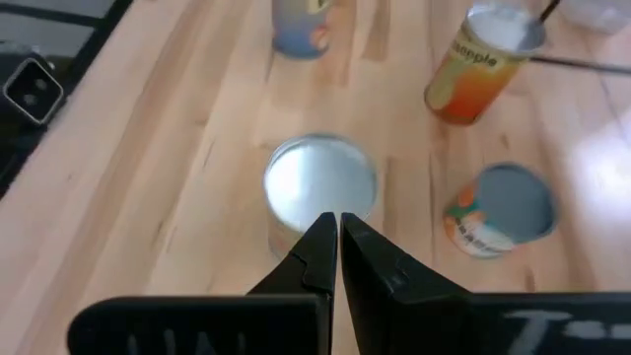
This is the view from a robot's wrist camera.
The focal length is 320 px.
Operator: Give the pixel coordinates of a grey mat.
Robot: grey mat not visible
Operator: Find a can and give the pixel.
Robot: 319,182
